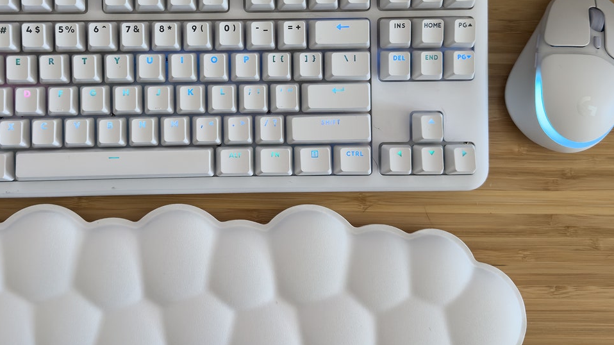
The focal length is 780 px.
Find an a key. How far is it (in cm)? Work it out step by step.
Location: (115, 164)
Edge pixels: (16, 166), (213, 162)
Apparent size = √((213 - 16)² + (166 - 162)²) = 197 px
True size ≈ 12.1 cm
Distance from the camera = focal length × true size / apparent size = 780 × 12.1 / 197 = 47.9 cm
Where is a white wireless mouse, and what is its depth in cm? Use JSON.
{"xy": [572, 73], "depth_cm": 46.4}
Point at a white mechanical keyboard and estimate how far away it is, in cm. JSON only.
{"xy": [183, 65], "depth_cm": 47.7}
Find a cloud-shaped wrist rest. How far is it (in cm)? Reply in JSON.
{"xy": [197, 307], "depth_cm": 48.4}
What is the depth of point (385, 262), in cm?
49.0
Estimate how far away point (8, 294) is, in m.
0.489
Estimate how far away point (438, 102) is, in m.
0.484
